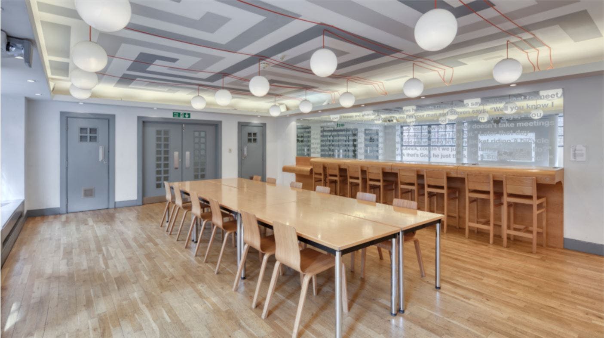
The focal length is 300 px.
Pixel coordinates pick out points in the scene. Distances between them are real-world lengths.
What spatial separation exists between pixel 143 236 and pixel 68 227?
1.63m

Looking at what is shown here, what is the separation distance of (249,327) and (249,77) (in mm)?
4154

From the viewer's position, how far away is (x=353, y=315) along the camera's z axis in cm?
232

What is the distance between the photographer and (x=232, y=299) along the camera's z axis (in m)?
2.59

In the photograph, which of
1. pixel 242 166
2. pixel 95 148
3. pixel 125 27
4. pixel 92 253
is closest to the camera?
pixel 125 27

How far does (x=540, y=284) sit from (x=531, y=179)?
1.38m

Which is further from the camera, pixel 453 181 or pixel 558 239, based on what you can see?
pixel 453 181

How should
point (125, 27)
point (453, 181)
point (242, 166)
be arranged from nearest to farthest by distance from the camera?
point (125, 27) < point (453, 181) < point (242, 166)

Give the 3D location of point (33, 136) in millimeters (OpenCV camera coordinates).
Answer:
(-5069, -609, 5664)

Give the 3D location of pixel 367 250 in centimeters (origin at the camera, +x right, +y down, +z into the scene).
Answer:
(82, 102, 376)

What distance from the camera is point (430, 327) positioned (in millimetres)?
2168

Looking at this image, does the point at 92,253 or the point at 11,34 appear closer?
the point at 11,34

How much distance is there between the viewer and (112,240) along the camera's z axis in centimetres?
420

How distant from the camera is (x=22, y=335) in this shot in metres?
2.10

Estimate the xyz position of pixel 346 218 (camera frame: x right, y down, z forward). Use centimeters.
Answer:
(38, 42, 256)

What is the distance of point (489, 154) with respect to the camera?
4777mm

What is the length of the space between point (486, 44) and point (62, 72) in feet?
20.4

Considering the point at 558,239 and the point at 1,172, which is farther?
the point at 1,172

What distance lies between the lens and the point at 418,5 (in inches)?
102

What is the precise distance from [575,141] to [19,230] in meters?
7.95

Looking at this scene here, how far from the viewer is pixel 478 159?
494 cm

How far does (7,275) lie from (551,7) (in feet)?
18.9

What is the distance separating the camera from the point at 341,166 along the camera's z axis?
20.4 ft
